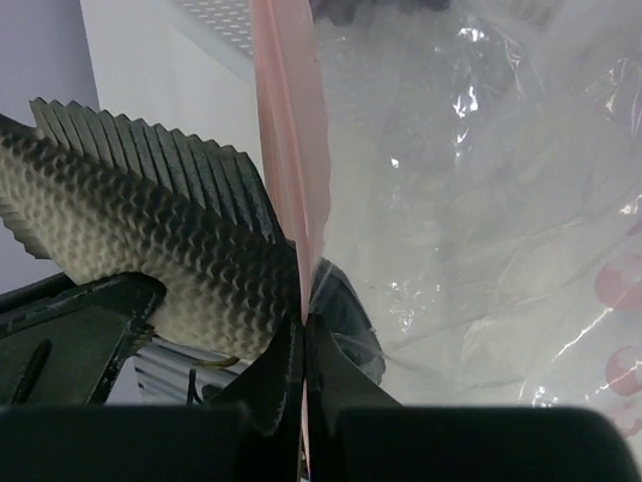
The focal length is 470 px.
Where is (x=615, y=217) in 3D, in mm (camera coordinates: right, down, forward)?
(178, -14, 287)

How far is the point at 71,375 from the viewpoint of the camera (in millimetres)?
141

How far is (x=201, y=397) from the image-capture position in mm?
641

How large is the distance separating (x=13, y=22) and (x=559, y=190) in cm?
70.5

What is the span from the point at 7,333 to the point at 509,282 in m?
0.297

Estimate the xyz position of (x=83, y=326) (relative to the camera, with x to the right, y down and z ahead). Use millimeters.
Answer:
(-72, 26, 138)

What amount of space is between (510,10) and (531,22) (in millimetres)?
15

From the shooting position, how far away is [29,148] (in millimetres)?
128

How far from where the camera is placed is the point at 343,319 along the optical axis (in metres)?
0.149

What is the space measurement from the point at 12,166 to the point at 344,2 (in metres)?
0.285

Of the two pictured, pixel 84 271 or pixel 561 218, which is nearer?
pixel 84 271

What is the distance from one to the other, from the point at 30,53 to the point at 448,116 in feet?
1.996

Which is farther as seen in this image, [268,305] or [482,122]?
[482,122]

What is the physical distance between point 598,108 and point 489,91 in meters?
0.065

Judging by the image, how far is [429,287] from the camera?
35.7 centimetres

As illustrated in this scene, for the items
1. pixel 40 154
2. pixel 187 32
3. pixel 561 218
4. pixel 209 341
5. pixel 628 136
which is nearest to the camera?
pixel 40 154

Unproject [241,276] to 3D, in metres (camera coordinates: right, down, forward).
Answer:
(-0.024, 0.011, 0.143)

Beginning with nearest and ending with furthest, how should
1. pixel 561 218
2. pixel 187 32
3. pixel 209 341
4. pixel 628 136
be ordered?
1. pixel 209 341
2. pixel 628 136
3. pixel 561 218
4. pixel 187 32

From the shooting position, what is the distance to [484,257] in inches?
13.15

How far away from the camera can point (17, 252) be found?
641 millimetres

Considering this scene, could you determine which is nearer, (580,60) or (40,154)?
(40,154)

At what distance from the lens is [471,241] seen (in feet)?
1.104

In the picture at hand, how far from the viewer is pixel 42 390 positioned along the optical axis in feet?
0.457
